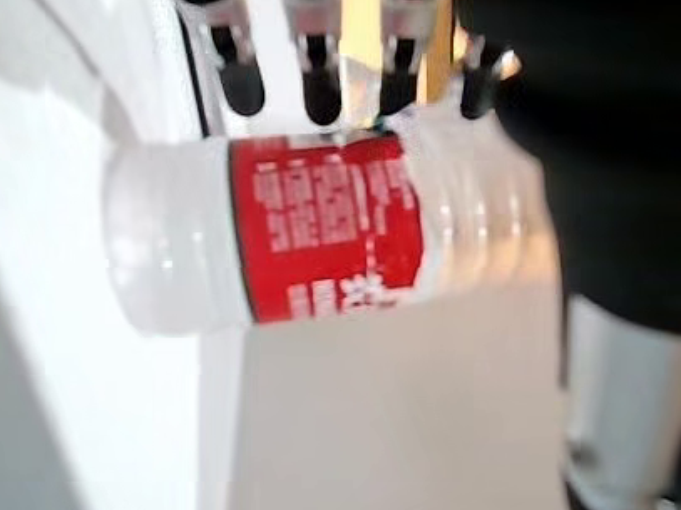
How far from the camera would you say the spot at (638, 442) is in cm? Digits only.

7.1

Using depth, how far is the spot at (636, 408) from the spot at (30, 156) in cm? Digits only.

12.4

Say how much deeper the spot at (30, 156) sits than the spot at (636, 408). Give it in cm. Digits only.

4.9

Tell me the distance from the viewpoint to the spot at (591, 455). Give it in cm. Digits only.

7.8

Does the spot at (121, 472) sit beyond the 27 centimetres mark from the camera? (Y/N)

N

